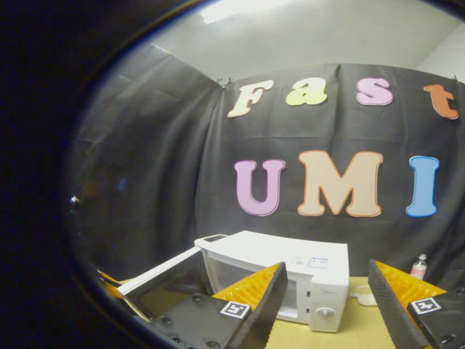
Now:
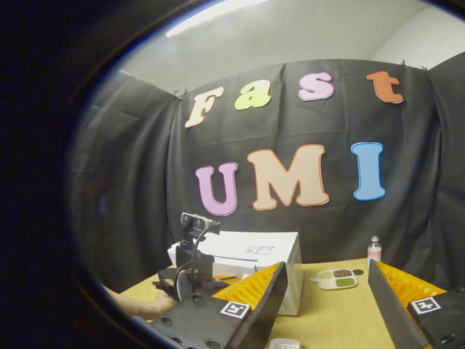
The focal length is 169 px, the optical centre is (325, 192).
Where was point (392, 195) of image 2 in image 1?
[441, 214]
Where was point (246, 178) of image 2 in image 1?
[294, 178]
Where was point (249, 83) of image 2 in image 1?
[302, 79]
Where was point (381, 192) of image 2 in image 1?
[433, 209]
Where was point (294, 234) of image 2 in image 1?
[344, 246]
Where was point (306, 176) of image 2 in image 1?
[361, 185]
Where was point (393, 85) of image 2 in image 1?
[449, 100]
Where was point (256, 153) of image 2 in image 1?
[308, 153]
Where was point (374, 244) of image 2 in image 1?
[420, 262]
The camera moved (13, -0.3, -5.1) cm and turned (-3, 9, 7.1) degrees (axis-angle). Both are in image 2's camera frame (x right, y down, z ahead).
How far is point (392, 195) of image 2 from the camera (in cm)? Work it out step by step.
Match in image 1: (441, 214)
Lens distortion: too large to triangulate
Depth ~ 85.2 cm
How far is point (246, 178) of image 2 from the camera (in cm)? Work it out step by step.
Match in image 1: (294, 178)
Lens distortion: too large to triangulate
Depth ~ 81.3 cm
